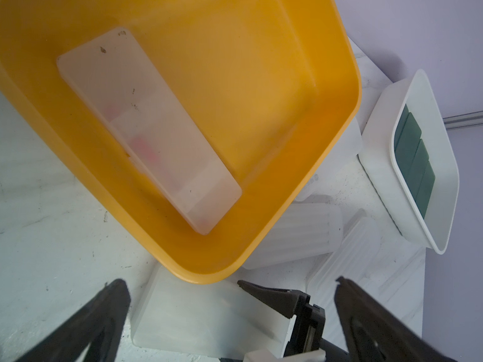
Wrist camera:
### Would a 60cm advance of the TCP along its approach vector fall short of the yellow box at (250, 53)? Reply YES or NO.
NO

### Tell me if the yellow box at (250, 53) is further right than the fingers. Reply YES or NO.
YES

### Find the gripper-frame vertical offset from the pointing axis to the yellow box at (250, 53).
9.5cm up

